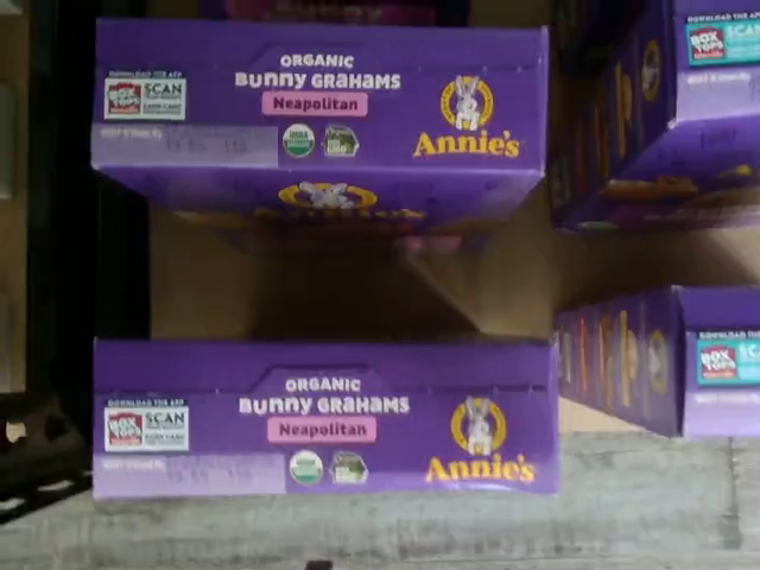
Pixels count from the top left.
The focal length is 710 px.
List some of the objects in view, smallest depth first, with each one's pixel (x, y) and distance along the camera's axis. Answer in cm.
1. purple cracker box: [181, 418], 21.0 cm
2. purple cracker box: [675, 360], 21.0 cm
3. purple cracker box: [305, 133], 21.6 cm
4. purple cracker box: [669, 135], 22.8 cm

